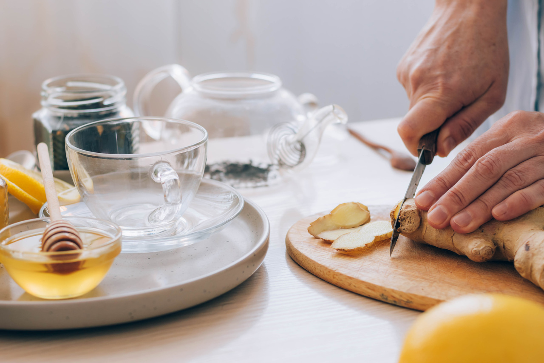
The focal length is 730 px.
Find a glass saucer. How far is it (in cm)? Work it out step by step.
Position in the image: (188, 226)
Edge pixels: (41, 216), (240, 210)
Size in pixels = sqrt((240 - 41)**2 + (216 - 210)**2) = 199 px
True size ~ 13.6 cm
Distance = focal length * true size / size in pixels = 730 * 13.6 / 199 = 49.9 cm
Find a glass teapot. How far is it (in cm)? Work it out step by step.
Position in the image: (244, 121)
Edge pixels: (136, 89), (318, 144)
Size in pixels = sqrt((318 - 136)**2 + (144 - 89)**2) = 190 px
True size ~ 17.6 cm
Distance = focal length * true size / size in pixels = 730 * 17.6 / 190 = 67.6 cm
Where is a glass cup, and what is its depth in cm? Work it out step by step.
Position in the image: (137, 170)
Edge pixels: (69, 165), (202, 176)
Size in pixels = sqrt((202 - 69)**2 + (176 - 165)**2) = 133 px
True size ~ 8.7 cm
Distance = focal length * true size / size in pixels = 730 * 8.7 / 133 = 47.8 cm
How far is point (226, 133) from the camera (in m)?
0.66
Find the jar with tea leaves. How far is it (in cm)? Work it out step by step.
Position in the image: (76, 110)
Edge pixels: (35, 143), (117, 77)
Size in pixels = sqrt((117 - 35)**2 + (143 - 77)**2) = 105 px
True size ~ 9.0 cm
Distance = focal length * true size / size in pixels = 730 * 9.0 / 105 = 62.6 cm
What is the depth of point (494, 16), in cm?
60.1
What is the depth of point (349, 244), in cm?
46.8
